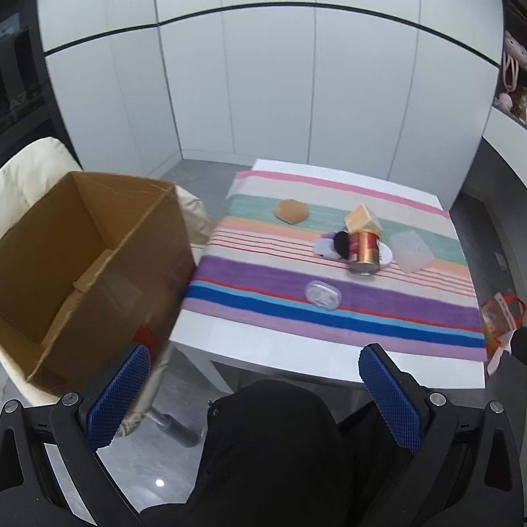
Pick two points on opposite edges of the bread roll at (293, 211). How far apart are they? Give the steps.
Actual span: about 6.6 cm
Edges: (277, 204), (306, 218)
Span in the image = sqrt((306 - 277)^2 + (218 - 204)^2) = 32 px
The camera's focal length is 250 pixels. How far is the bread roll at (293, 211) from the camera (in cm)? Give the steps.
Distance from the camera = focal length * actual span / span in the image = 250 * 6.6 / 32 = 51.6 cm
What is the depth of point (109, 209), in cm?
40.2
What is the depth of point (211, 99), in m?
1.179
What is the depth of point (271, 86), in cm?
101.5
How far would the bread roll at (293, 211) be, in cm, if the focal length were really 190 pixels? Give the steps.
Distance from the camera = focal length * actual span / span in the image = 190 * 6.6 / 32 = 39.2 cm
